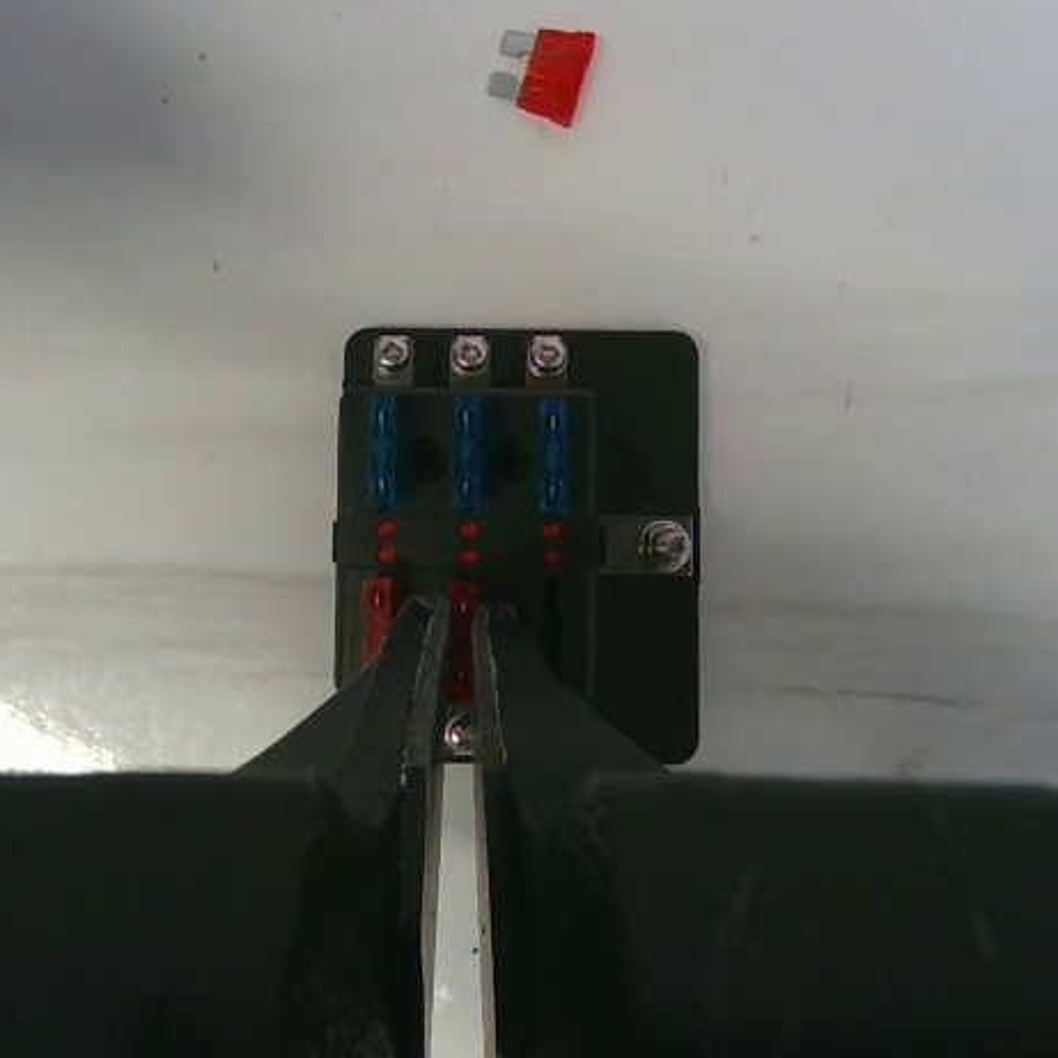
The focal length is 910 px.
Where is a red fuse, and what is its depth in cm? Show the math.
Pixel: (549, 92)
Endpoints: (528, 111), (553, 30)
Apparent size = √((553 − 528)² + (111 − 30)²) = 85 px
Real size ≈ 1.7 cm
Depth = focal length × real size ÷ apparent size = 910 × 1.7 ÷ 85 = 18.2 cm
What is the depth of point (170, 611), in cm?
18.0
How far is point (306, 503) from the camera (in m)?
0.181
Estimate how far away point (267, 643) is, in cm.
18.0
